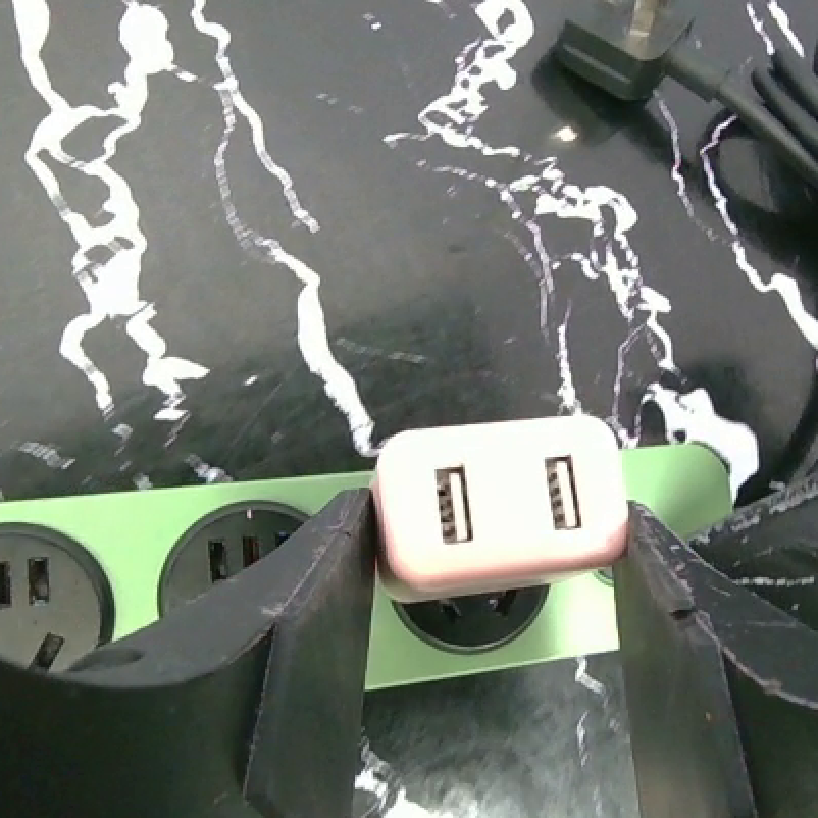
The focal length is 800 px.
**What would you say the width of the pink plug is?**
3cm.

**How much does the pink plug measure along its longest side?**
4cm.

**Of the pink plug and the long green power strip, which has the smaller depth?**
The pink plug.

